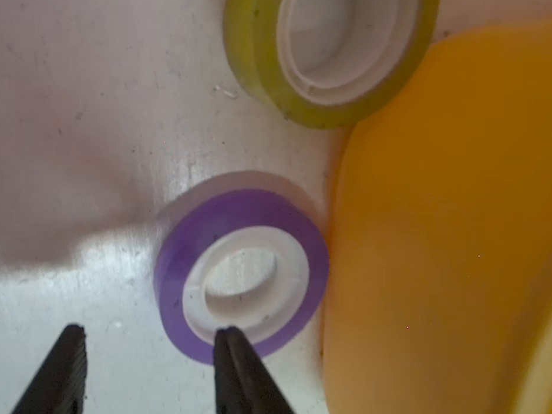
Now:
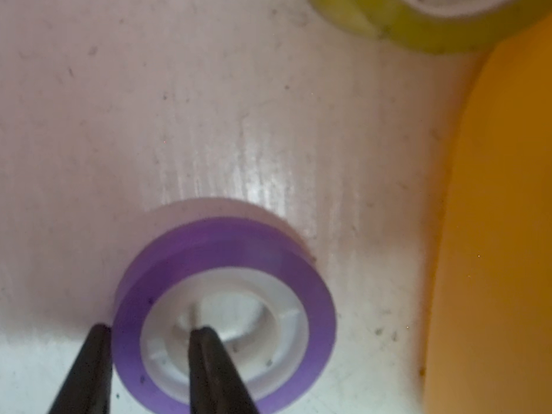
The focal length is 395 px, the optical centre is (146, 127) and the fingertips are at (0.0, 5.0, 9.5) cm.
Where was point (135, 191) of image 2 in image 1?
[107, 223]
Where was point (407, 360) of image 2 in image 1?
[311, 345]
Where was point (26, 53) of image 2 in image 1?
[24, 117]
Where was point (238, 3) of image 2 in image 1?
[189, 83]
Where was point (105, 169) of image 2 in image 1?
[84, 207]
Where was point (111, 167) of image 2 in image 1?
[89, 205]
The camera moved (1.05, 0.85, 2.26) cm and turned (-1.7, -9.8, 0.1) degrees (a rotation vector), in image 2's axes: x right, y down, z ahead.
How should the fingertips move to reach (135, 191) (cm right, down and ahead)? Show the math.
Match in image 1: (107, 223)
Lens distortion: small
Without the rotation = (107, 223) rotated by (1.7, 9.8, -0.1) degrees = (175, 210)
Parallax in x = 175 - 135 = 40 px
Pixels from centre = 175 - 146 = 29 px
Depth = (focal length × move right - pixels from centre × move ahead) / parallax = (395 × 1.05 - 29 × 2.26) / 40 = (414.75 - 65.54) / 40 = 349.21 / 40 = 8.7 cm
Right of the camera = (x - centre x) × depth / focal length = (135 - 146) × 8.7 / 395 = -0.2 cm
Down from the camera = (y - centre y) × depth / focal length = (191 - 127) × 8.7 / 395 = 1.4 cm
From the fingertips = (right, down, depth) - fingertips = (-0.2, 1.4, 8.7) - (0.0, 5.0, 9.5) = (-0.2, -3.6, -0.8) cm
If I closed now, would that point be between the fingertips? no
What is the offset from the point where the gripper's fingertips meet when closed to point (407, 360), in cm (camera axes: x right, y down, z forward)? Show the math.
Match in image 1: (311, 345)
Lens distortion: small
Without the rotation = (311, 345) rotated by (1.7, 9.8, -0.1) degrees = (394, 349)
Parallax in x = 394 - 407 = -13 px
Pixels from centre = 394 - 146 = 248 px
Depth = (focal length × move right - pixels from centre × move ahead) / parallax = (395 × 1.05 - 248 × 2.26) / (-13) = (414.75 - 560.48) / (-13) = -145.73 / (-13) = 11.2 cm
Right of the camera ≈ 7.4 cm
Down from the camera ≈ 6.2 cm
From the fingertips = (right, down, depth) - fingertips = (7.4, 6.2, 11.2) - (0.0, 5.0, 9.5) = (7.4, 1.2, 1.7) cm
If I closed now, would that point be between the fingertips? no
